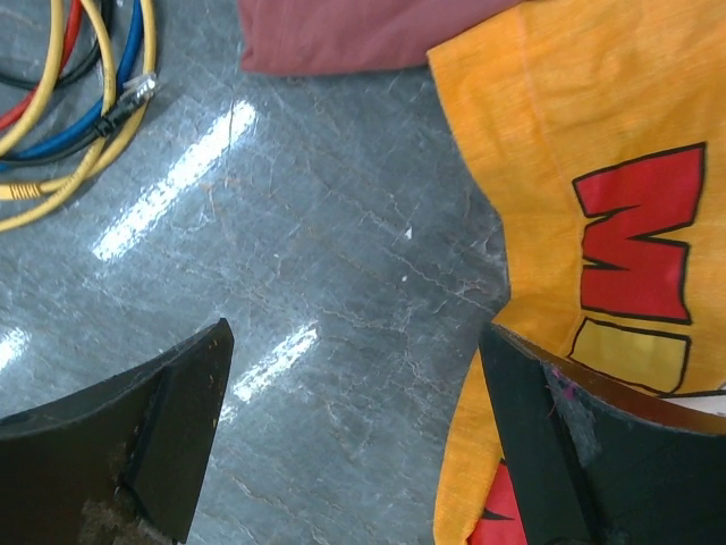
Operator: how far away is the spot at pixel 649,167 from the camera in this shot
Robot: Approximately 20.1 cm
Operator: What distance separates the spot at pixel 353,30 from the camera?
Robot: Approximately 22.8 cm
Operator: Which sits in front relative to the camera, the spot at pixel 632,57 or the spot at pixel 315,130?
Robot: The spot at pixel 632,57
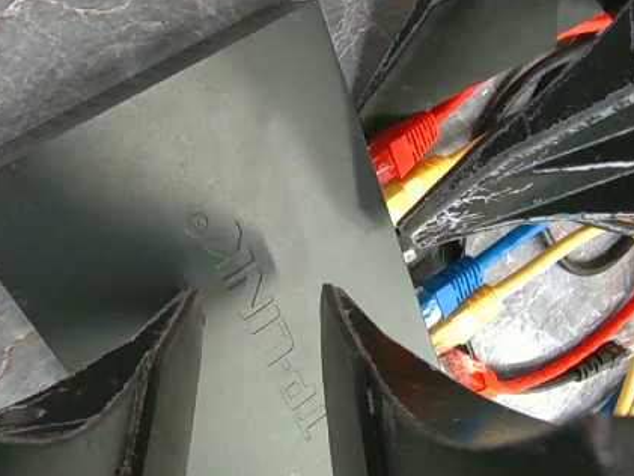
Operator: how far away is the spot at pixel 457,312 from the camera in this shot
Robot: Approximately 22.0 cm
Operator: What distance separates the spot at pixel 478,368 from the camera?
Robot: Approximately 25.9 cm
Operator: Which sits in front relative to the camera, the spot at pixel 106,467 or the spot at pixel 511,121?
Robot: The spot at pixel 106,467
